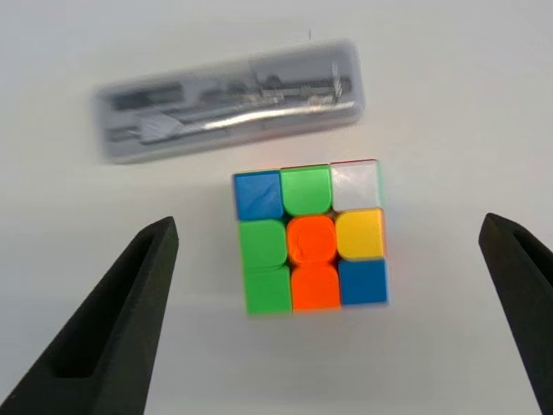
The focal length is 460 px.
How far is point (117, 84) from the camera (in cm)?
21.6
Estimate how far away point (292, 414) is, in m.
0.243
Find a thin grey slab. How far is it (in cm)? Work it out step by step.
Location: (230, 103)
Edge pixels: (221, 63), (236, 145)
Apparent size = √((236 - 221)² + (145 - 63)²) = 83 px
Real size ≈ 3.8 cm
Distance from the camera = focal length · real size / apparent size = 460 · 3.8 / 83 = 21.1 cm
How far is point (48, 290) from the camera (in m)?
0.241
